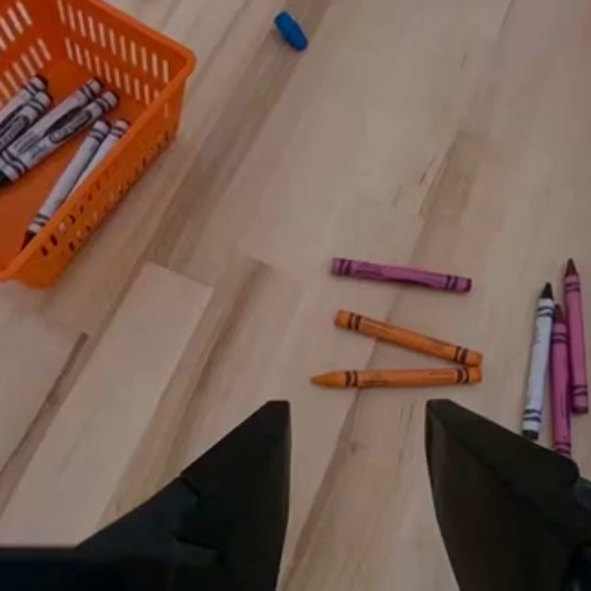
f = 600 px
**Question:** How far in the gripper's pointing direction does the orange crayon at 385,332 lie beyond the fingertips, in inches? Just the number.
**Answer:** 8.1

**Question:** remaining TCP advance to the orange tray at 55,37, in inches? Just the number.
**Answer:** 11.0

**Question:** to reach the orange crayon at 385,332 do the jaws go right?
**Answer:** Yes

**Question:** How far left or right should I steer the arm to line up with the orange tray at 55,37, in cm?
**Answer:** left: 16.0

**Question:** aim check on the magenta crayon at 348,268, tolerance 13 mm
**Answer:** No

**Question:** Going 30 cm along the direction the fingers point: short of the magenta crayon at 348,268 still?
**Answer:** No

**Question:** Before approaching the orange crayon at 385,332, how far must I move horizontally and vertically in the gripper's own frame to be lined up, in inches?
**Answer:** right: 1.1, down: 2.2

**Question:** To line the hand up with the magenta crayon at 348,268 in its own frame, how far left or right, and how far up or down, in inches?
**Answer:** right: 0.3, down: 1.0

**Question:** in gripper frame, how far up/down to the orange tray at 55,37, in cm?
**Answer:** up: 9.8

